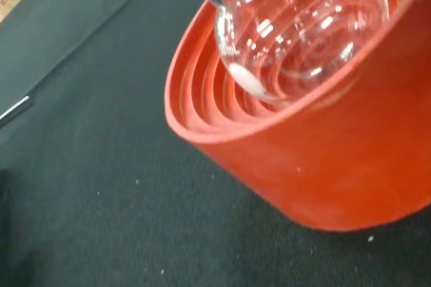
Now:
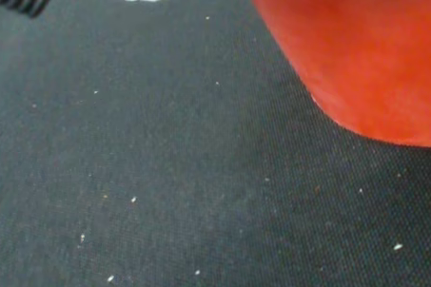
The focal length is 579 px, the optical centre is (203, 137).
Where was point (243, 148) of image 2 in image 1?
[227, 230]
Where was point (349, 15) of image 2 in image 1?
[246, 170]
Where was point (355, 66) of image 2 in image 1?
[265, 190]
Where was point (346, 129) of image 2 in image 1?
[286, 216]
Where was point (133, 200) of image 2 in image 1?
[162, 271]
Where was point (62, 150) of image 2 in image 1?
[117, 231]
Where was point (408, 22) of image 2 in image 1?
[276, 174]
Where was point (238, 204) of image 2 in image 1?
[223, 274]
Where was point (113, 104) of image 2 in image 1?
[148, 192]
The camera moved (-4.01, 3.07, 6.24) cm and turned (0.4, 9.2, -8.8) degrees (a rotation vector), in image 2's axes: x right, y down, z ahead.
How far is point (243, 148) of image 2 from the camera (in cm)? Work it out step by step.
In image 1: (227, 230)
Lens distortion: small
Without the rotation = (227, 230) rotated by (-0.4, -9.2, 8.8) degrees = (119, 230)
Disparity in x = 119 − 243 = -124 px
Pixels from centre = 119 − 203 = -84 px
Depth = (focal length × move right − pixels from centre × move ahead) ÷ disparity = (579 × (-4.01) − (-84) × 6.24) ÷ (-124) = (-2321.79 − (-524.16)) ÷ (-124) = -1797.63 ÷ (-124) = 14.5 cm
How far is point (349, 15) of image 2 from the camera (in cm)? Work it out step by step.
In image 1: (246, 170)
Lens distortion: small
Without the rotation = (246, 170) rotated by (-0.4, -9.2, 8.8) degrees = (147, 173)
Disparity in x = 147 − 349 = -202 px
Pixels from centre = 147 − 203 = -56 px
Depth = (focal length × move right − pixels from centre × move ahead) ÷ disparity = (579 × (-4.01) − (-56) × 6.24) ÷ (-202) = (-2321.79 − (-349.44)) ÷ (-202) = -1972.35 ÷ (-202) = 9.8 cm
